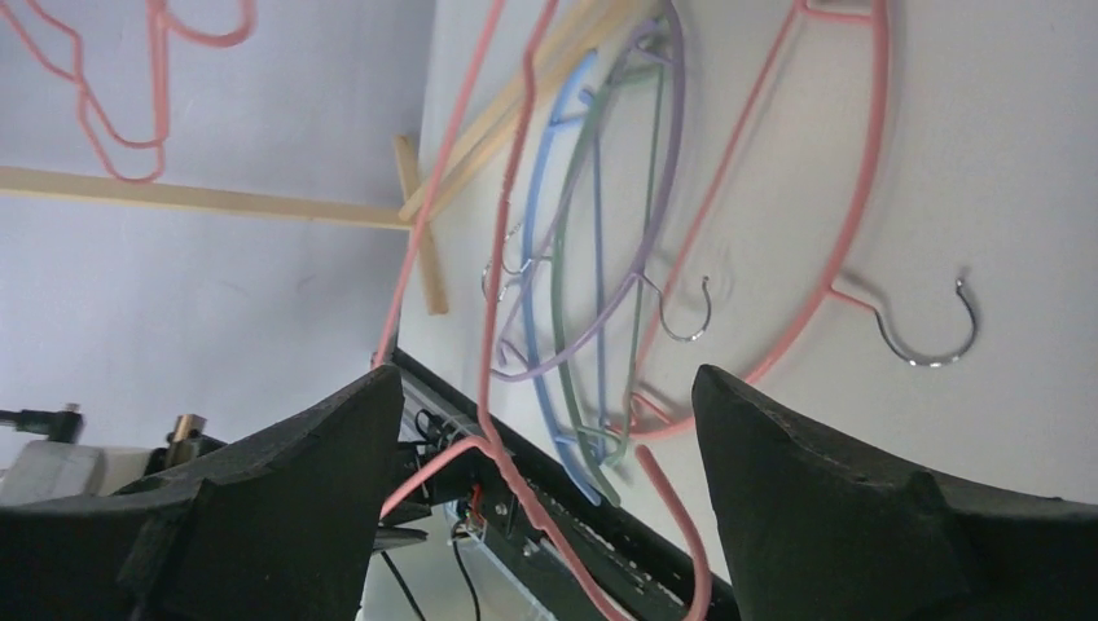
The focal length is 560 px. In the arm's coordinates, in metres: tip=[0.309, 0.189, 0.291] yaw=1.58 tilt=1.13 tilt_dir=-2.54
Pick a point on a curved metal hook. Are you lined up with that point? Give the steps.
Curved metal hook: pixel (921, 361)
Going straight down, the gripper lands at: (907, 326)
Error right in the image ~ 0.008 m
Error up in the image ~ -0.020 m
Image right, in the arm's axes = (cos(yaw), sin(yaw)) = (cos(1.58), sin(1.58)) = (-0.009, 1.000)
Image up, in the arm's axes = (-sin(yaw), cos(yaw)) = (-1.000, -0.009)
Move = error right * image right + error up * image up = 0.008 * (-0.009, 1.000) + (-0.020) * (-1.000, -0.009) = (0.020, 0.008) m
Goal = tip + move = (0.309, 0.189) + (0.020, 0.008) = (0.329, 0.197) m
Distance to move = sqrt(0.020**2 + 0.008**2) = 0.022 m
Lined up (within 0.02 m)? 0.022 >= 0.02, so no
